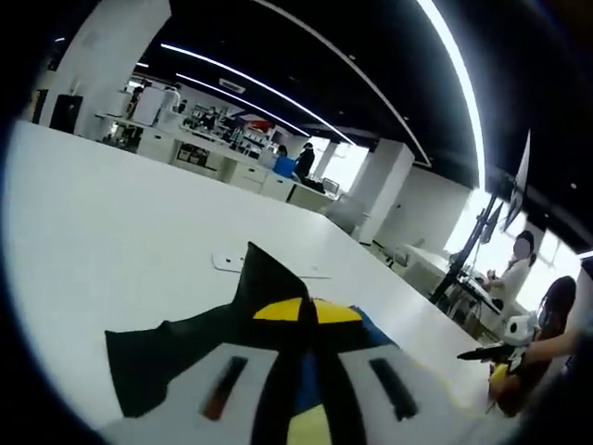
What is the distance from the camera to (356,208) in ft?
9.714

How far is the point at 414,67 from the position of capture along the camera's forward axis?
168.3 centimetres

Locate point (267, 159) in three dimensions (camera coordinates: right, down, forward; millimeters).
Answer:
(-539, -822, 2668)

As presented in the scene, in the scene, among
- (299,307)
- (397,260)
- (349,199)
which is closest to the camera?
(299,307)

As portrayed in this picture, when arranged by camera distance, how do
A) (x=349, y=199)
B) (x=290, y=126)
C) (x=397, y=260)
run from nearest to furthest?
1. (x=397, y=260)
2. (x=349, y=199)
3. (x=290, y=126)

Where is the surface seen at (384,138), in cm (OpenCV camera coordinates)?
(193.5, -193.8, 424.5)

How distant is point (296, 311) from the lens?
93mm

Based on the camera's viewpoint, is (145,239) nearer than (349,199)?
Yes

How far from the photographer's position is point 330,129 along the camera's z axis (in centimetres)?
528.6

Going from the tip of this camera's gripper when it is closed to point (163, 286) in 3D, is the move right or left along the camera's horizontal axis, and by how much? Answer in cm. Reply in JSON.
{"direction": "left", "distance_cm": 19.5}

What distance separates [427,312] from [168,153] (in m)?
2.292

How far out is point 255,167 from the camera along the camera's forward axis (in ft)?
7.114

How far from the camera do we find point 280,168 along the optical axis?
8.224 feet

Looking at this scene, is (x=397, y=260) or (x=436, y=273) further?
(x=397, y=260)

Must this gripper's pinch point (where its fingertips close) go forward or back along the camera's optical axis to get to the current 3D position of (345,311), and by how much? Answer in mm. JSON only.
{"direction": "back", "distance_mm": 26}

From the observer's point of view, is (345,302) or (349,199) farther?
(349,199)

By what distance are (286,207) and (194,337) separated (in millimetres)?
813

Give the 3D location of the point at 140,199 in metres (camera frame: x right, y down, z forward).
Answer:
(-0.406, -0.044, 0.353)

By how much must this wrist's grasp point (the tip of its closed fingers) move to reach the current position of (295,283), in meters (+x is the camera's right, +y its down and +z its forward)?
(-0.005, -0.004, 0.010)

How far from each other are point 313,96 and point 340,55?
2.214 metres

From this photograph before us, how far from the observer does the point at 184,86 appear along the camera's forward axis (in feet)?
13.354

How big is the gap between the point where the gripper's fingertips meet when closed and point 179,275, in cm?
22.8

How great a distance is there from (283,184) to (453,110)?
9.318ft

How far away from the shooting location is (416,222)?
4.284 m

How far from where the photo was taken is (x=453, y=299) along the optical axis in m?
1.413

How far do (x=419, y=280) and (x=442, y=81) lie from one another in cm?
263.6

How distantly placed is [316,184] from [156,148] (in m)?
2.230
